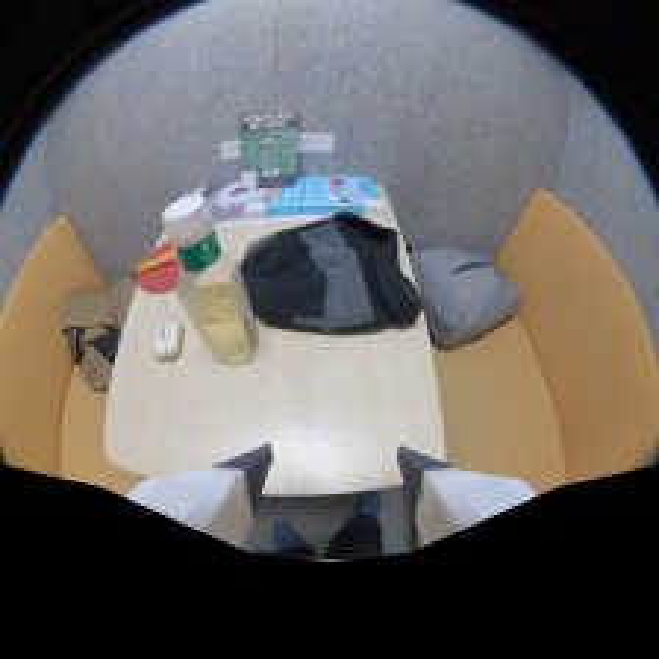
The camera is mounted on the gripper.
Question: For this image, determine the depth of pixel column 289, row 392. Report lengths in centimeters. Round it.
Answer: roughly 29 cm

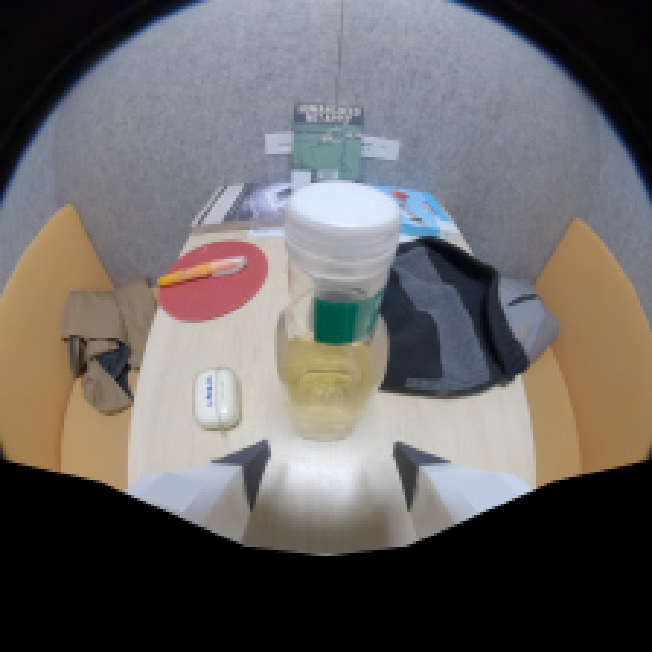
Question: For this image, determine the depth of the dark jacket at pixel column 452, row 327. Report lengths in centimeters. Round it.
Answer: roughly 27 cm

